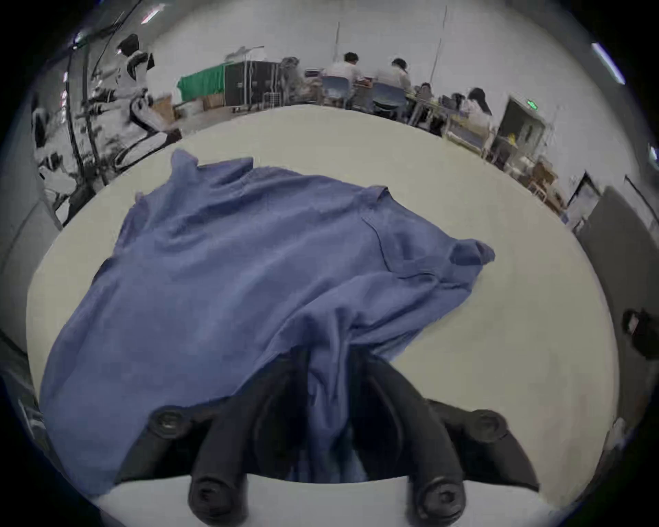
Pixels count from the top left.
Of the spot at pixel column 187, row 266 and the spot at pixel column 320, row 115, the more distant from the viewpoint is the spot at pixel column 320, row 115.
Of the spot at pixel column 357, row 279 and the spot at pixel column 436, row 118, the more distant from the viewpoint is the spot at pixel column 436, row 118.
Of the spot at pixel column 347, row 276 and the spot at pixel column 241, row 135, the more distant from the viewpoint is the spot at pixel column 241, row 135.
